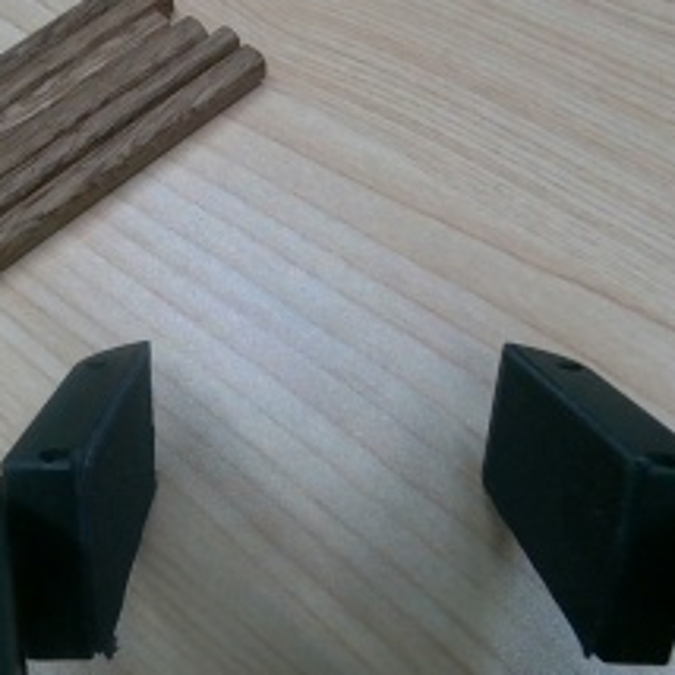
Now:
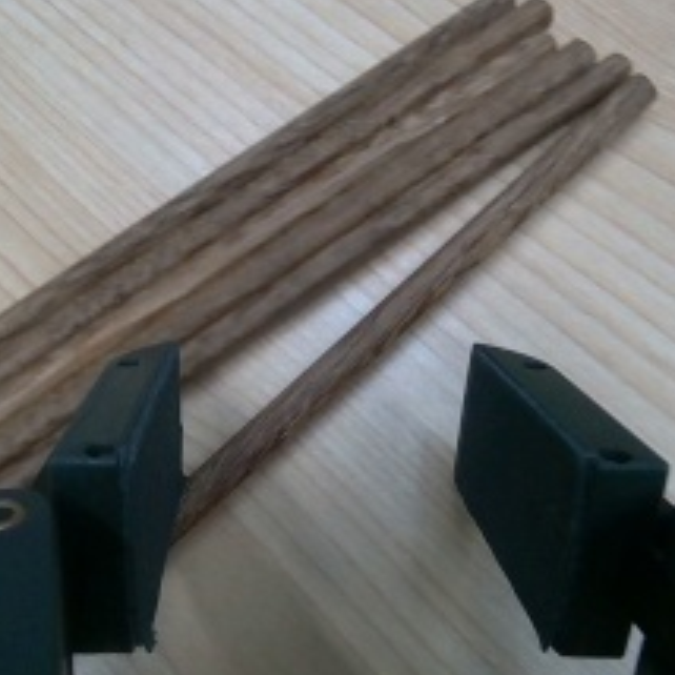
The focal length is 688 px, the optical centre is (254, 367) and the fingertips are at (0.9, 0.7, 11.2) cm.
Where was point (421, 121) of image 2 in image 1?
[24, 109]
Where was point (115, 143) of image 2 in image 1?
out of view
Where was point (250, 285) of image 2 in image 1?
out of view
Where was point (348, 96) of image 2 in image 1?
out of view
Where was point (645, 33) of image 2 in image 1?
[270, 7]
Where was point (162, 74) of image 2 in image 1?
out of view
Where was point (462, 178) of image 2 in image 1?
[57, 158]
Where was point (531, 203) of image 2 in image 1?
[136, 174]
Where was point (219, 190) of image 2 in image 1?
out of view
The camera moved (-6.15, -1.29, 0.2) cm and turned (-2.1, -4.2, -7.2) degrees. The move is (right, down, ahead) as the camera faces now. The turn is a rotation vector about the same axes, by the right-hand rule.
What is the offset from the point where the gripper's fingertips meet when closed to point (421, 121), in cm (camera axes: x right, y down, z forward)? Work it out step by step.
Same point in image 1: (24, 109)
Lens distortion: small
With the camera's turn undone = (24, 109) rotated by (2.1, 4.2, 7.2) degrees = (111, 62)
Disparity in x = 111 - 421 = -310 px
Pixels from centre = 111 - 254 = -143 px
Depth = (focal length * move right - pixels from centre * move ahead) / disparity = (688 * (-6.15) - (-143) * 0.2) / (-310) = (-4231.2 - (-28.6)) / (-310) = -4202.6 / (-310) = 13.6 cm
Right of the camera = (x - centre x) * depth / focal length = (421 - 254) * 13.6 / 688 = 3.3 cm
Down from the camera = (y - centre y) * depth / focal length = (121 - 367) * 13.6 / 688 = -4.9 cm
From the fingertips = (right, down, depth) - fingertips = (3.3, -4.9, 13.6) - (0.9, 0.7, 11.2) = (2.4, -5.6, 2.4) cm
Between the fingers? no
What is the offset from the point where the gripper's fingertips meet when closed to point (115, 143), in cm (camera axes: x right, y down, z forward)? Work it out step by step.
Same point in image 1: out of view, so can't triangulate
Depth ≈ 14.2 cm
Right of the camera = (x - centre x) * depth / focal length = (115 - 254) * 14.2 / 688 = -2.9 cm
Down from the camera = (y - centre y) * depth / focal length = (143 - 367) * 14.2 / 688 = -4.6 cm
From the fingertips = (right, down, depth) - fingertips = (-2.9, -4.6, 14.2) - (0.9, 0.7, 11.2) = (-3.8, -5.3, 3.0) cm
Between the fingers? no
